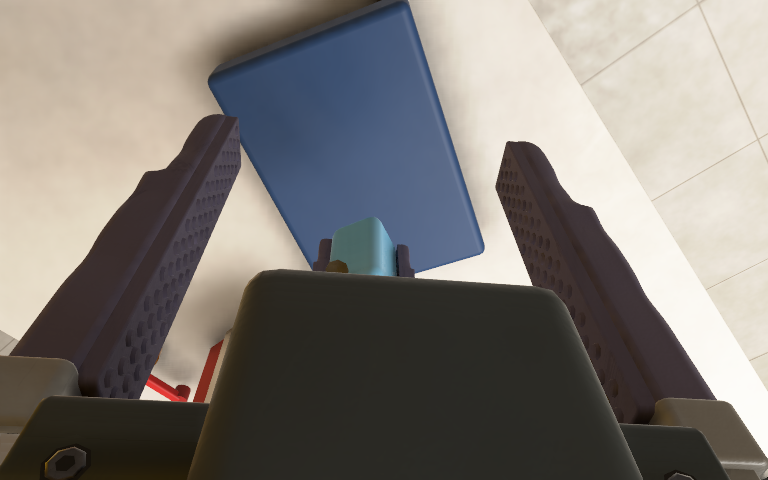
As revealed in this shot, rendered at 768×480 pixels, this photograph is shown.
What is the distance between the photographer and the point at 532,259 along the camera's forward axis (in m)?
0.132

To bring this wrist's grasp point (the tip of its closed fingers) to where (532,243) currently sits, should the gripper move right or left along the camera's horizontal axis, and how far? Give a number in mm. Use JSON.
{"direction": "right", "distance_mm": 41}

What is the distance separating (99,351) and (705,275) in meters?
2.227

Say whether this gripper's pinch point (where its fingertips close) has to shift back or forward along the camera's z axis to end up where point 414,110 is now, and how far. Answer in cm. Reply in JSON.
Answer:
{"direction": "forward", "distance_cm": 39.5}

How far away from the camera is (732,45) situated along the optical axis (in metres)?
1.473

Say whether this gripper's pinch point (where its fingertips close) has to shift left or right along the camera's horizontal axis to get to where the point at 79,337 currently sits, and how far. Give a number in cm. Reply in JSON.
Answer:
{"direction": "left", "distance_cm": 4.3}

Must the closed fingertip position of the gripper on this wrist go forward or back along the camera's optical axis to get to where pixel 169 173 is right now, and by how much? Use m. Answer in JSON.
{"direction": "back", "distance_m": 0.041}

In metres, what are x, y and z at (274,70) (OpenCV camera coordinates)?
(-0.110, -0.170, 0.535)

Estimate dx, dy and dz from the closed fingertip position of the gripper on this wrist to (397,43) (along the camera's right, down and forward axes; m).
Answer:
(0.017, -0.165, 0.355)

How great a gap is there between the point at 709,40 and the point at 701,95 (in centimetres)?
15.8

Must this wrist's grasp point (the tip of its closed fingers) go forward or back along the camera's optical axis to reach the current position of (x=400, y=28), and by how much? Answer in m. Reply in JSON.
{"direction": "forward", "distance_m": 0.347}

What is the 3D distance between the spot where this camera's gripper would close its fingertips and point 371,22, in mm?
389

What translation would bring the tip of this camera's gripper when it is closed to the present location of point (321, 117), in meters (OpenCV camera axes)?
(-0.063, -0.103, 0.397)

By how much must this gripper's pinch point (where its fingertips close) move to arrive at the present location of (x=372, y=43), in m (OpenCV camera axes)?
(-0.008, -0.165, 0.355)

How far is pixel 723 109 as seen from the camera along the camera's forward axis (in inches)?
62.19

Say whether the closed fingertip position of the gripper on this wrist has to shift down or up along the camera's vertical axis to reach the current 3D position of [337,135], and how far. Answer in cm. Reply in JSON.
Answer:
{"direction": "up", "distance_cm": 8.6}

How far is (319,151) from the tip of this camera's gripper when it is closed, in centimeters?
43.1

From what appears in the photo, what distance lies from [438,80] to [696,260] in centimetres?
169.9

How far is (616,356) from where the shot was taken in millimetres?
92

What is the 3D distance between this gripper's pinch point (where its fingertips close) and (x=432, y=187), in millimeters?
454
